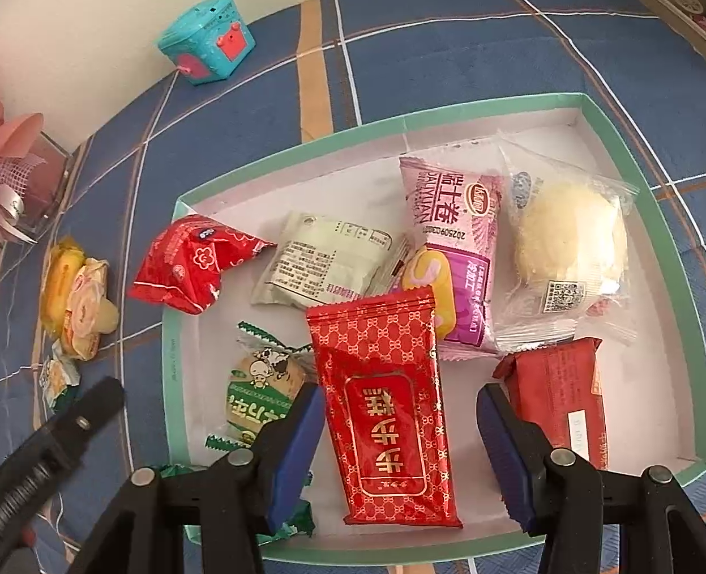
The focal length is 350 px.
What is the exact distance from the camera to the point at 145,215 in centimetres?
28.2

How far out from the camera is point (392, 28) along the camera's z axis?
0.866 ft

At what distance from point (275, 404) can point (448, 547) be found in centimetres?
10.9

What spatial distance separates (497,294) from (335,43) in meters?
0.29

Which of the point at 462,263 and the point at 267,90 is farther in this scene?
the point at 267,90

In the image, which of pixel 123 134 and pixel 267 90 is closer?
pixel 267 90

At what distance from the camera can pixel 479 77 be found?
0.712 feet

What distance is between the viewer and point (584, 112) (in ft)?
0.54

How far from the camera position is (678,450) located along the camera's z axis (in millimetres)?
108

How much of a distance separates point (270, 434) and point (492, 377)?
11.3cm

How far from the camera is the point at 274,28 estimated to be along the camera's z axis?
0.33m

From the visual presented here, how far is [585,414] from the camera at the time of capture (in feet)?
0.38

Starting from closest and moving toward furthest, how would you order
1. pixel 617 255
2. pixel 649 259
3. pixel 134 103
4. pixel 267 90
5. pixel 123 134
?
pixel 617 255 < pixel 649 259 < pixel 267 90 < pixel 123 134 < pixel 134 103

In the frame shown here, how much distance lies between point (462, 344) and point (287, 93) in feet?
0.84

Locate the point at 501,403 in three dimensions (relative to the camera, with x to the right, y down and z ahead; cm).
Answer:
(4.2, 3.4, 9.0)

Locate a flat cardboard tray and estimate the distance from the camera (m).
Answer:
(661, 267), 0.130 m

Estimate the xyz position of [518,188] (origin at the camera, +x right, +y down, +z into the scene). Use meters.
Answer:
(0.081, -0.050, 0.155)

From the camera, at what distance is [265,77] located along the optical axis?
0.29m
